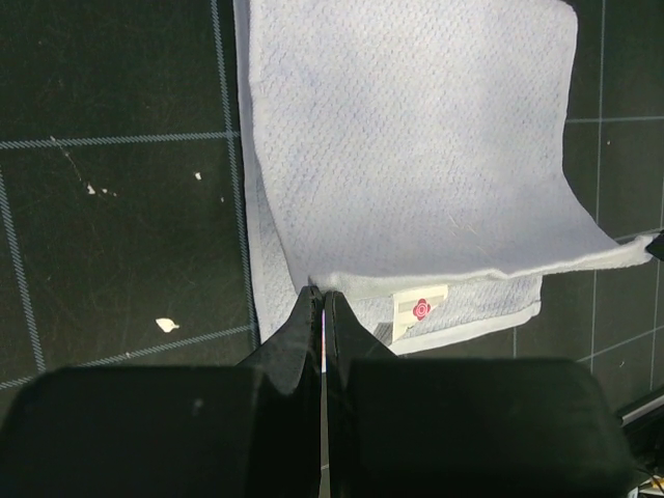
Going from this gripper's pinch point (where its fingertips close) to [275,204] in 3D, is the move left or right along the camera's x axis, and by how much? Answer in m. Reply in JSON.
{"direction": "left", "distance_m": 0.026}

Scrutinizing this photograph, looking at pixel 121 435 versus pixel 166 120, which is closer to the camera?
pixel 121 435

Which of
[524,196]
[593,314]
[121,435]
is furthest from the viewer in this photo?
[593,314]

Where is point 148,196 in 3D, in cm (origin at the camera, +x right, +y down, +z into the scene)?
(-9.3, -2.8, 20.5)

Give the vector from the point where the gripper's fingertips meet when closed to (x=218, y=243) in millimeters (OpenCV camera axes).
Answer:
(-59, -23, 73)

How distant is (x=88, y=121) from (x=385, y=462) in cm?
21.3

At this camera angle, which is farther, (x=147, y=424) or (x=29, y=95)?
(x=29, y=95)

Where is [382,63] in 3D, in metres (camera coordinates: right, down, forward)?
(0.028, -0.108, 0.233)

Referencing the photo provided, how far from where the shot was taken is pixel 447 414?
0.105 feet

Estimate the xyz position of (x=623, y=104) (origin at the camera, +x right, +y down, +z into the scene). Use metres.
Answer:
(0.259, -0.131, 0.359)

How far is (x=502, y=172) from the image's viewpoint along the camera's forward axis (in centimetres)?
28.1

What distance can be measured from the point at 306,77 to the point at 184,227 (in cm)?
10.2

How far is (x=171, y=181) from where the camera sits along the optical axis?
0.21 m

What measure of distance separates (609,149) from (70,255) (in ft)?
1.37

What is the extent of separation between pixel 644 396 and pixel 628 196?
228 mm

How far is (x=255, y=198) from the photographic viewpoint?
0.23m

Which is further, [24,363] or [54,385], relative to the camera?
[24,363]

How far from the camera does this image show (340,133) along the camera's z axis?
0.23m

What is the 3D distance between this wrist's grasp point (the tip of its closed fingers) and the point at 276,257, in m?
0.09

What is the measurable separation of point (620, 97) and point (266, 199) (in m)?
0.34

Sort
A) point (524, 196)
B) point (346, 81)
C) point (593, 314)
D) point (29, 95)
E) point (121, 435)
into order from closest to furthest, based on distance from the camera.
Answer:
1. point (121, 435)
2. point (29, 95)
3. point (346, 81)
4. point (524, 196)
5. point (593, 314)

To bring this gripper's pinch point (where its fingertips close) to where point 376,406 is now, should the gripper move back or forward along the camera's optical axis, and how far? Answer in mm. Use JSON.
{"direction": "back", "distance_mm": 116}

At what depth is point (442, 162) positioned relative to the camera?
25.8 centimetres

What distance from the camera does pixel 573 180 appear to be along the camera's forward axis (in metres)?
0.34

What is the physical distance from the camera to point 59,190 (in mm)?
188

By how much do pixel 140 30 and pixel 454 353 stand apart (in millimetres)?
284

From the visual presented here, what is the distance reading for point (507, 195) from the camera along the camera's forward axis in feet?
0.91
